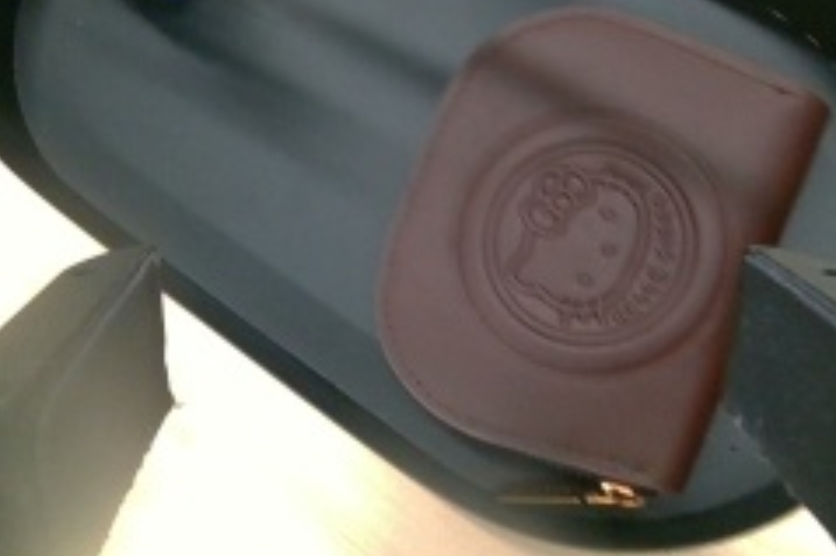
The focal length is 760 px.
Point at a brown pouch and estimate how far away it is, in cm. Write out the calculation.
Pixel: (620, 148)
Edge pixels: (504, 444), (664, 33)
Size in the image = √((664 − 504)² + (444 − 33)²) = 441 px
Real size ≈ 10.5 cm
Depth = focal length × real size / size in the image = 760 × 10.5 / 441 = 18.1 cm
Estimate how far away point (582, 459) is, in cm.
17.2
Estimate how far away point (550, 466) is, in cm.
19.2
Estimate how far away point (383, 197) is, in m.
0.220
